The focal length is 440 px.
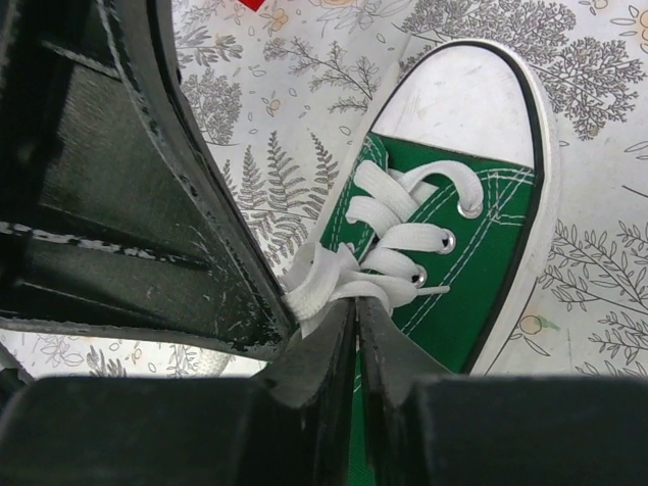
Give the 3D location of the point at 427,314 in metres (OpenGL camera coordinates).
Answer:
(0.039, -0.027, -0.164)

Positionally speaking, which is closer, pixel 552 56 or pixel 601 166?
pixel 601 166

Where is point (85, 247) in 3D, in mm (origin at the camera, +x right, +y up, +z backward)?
(-55, -1, -106)

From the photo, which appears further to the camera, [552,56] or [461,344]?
[552,56]

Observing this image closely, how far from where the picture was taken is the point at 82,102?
0.103 meters

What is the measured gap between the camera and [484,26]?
0.224 meters

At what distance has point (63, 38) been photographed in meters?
0.095

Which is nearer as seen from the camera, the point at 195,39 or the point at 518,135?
the point at 518,135

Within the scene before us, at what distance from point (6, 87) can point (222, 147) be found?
21.0 cm

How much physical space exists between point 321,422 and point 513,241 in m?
0.120

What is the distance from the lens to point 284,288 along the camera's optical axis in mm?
139

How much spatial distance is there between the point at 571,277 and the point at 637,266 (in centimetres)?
2.4

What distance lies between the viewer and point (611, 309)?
164 millimetres

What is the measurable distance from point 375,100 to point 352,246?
0.112 m

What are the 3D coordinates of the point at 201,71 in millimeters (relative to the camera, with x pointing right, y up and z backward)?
(-88, 124, -329)

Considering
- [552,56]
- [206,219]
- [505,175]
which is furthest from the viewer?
[552,56]

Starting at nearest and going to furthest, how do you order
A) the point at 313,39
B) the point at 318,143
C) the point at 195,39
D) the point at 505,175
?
the point at 505,175
the point at 318,143
the point at 313,39
the point at 195,39

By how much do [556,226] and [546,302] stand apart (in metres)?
0.033

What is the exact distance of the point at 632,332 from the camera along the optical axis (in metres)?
0.159

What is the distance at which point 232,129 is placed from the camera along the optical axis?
0.972 feet

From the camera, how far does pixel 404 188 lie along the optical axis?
169 millimetres

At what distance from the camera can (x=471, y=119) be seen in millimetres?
169
